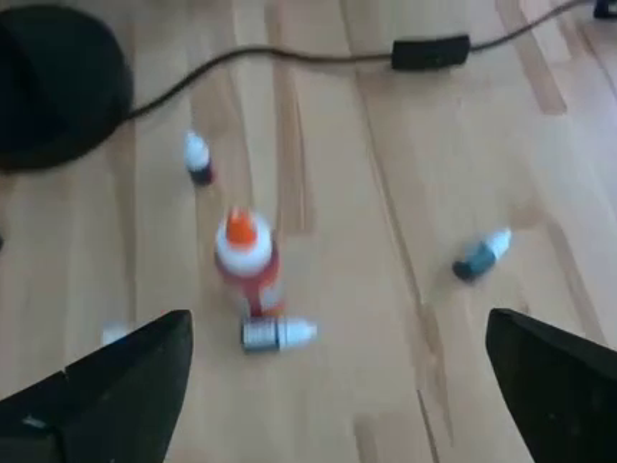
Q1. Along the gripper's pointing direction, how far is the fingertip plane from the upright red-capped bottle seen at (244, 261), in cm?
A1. 11.7 cm.

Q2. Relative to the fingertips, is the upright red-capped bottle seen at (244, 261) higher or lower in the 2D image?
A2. Higher.

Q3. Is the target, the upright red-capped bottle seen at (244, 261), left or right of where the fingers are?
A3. Left.

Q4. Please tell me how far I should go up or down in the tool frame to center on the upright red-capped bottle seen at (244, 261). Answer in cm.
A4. Down 2.8 cm.

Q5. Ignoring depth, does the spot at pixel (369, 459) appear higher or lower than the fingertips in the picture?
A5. Lower.

